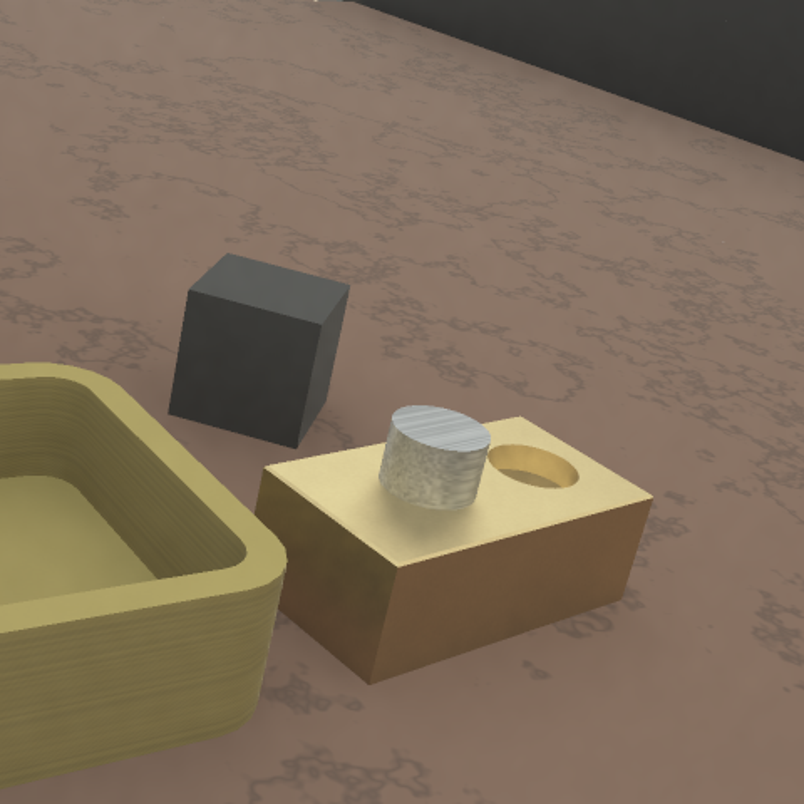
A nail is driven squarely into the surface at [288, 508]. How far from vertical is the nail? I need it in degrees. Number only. 90
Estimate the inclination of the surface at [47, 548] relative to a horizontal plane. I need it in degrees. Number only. 0
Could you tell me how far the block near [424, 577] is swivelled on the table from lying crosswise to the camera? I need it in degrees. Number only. 42
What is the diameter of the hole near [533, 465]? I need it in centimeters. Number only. 1.8
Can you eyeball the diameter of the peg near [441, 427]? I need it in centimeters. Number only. 1.8
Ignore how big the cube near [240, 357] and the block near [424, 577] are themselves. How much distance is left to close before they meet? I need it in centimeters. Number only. 3.9
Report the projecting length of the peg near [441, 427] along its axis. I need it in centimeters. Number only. 1.2
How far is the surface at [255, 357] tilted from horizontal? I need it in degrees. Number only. 90
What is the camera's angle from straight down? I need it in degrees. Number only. 67
